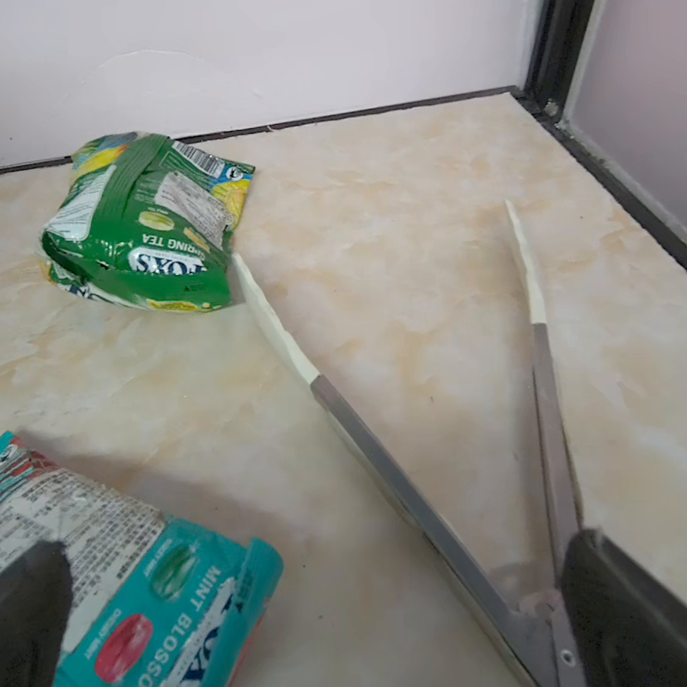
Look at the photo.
What width must the gripper clear to close on the green packet at pixel [135, 237]? Answer: 0.097 m
Camera distance of the teal packet at pixel [171, 589]? Answer: 0.170 m
